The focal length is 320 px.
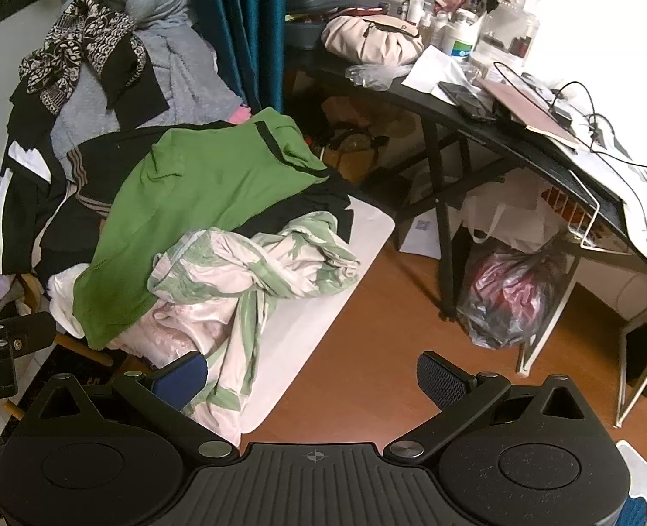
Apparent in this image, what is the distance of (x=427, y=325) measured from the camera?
3.356ft

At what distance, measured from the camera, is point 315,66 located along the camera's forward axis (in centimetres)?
58.6

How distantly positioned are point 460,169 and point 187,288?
99.3 cm

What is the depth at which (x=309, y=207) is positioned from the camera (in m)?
0.59

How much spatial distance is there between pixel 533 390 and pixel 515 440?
0.093ft

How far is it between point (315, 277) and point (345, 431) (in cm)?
53.8

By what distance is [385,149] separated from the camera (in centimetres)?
101.5

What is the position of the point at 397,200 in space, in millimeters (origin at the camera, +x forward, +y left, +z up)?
(1208, -280, 239)

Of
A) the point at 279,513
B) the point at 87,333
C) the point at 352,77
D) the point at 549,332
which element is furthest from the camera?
the point at 549,332

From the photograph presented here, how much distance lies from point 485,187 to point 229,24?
0.79 meters

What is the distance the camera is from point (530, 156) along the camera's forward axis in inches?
19.76

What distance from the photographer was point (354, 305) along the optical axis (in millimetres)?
1030

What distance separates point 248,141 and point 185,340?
32.6 centimetres

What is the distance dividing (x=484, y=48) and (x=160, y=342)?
954 mm

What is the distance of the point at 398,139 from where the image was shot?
1.04 metres

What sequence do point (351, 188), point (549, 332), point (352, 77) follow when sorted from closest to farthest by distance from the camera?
point (352, 77), point (351, 188), point (549, 332)

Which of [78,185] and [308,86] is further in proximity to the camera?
[308,86]

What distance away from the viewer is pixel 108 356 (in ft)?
2.66

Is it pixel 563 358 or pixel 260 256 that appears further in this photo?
pixel 563 358

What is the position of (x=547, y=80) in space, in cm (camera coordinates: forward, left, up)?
(72.2, -69.8, 57.2)

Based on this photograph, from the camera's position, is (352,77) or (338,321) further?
(338,321)

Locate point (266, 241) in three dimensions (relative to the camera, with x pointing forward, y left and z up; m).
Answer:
(0.469, 0.082, 0.031)

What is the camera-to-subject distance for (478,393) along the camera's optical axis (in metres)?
0.07
